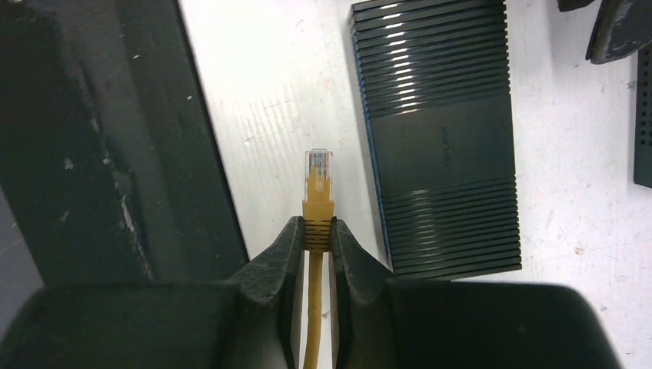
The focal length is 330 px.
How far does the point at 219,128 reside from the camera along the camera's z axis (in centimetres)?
18.5

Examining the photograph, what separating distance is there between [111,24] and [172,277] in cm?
14.7

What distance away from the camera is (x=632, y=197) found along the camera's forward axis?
18.5 cm

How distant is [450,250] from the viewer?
166 millimetres

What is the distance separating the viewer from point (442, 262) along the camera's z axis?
6.62 inches

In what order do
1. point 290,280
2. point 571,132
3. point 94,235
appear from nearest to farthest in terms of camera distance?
point 290,280 < point 571,132 < point 94,235

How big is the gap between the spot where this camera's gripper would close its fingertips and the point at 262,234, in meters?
0.061

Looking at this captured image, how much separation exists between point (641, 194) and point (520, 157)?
0.073 metres

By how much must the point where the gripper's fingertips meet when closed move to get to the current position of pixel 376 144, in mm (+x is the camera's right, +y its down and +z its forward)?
(28, -37, 9)

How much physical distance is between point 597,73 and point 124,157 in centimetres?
26.0

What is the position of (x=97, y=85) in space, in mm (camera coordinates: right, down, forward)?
(-124, -54, 181)

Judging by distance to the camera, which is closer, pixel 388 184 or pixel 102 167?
pixel 388 184

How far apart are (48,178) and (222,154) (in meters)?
0.105

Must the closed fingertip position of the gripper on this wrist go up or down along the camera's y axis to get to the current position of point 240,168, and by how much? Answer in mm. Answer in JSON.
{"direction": "up", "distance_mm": 27}

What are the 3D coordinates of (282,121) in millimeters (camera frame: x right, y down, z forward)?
(-22, -34, 183)

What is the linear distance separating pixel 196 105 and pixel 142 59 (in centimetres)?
3.7

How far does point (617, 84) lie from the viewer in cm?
17.1

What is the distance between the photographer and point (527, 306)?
32 millimetres

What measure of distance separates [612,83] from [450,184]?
0.104 meters

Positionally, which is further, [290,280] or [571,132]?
[571,132]

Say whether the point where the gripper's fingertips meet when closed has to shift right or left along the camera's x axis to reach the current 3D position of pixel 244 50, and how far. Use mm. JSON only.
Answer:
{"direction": "left", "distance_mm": 39}

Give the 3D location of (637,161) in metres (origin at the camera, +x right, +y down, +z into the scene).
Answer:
(0.169, -0.012, 0.177)

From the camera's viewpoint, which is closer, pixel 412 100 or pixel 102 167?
pixel 412 100

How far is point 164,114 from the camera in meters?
0.184

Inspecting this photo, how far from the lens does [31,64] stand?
178mm

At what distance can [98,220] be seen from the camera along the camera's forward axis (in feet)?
0.651

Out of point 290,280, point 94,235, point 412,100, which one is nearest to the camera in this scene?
point 290,280
